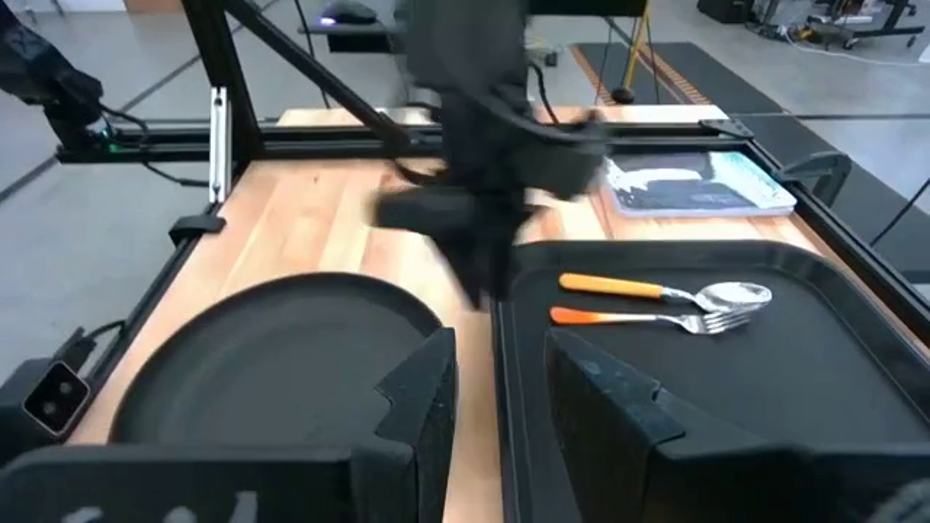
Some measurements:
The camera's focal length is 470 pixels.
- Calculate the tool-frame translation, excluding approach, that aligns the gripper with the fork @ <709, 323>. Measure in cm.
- The sideways and vertical offset from the gripper's axis to the fork @ <709, 323> is 22.5 cm to the right and 15.2 cm down.
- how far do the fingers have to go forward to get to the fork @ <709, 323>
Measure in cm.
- Roughly 30.3 cm ahead of the tips.
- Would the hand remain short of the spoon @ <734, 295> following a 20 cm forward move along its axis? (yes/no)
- Yes.
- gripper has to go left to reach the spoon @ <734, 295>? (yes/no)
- No.
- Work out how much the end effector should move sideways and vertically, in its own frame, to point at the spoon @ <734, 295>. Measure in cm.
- You'd move 25.7 cm to the right and 13.3 cm down.
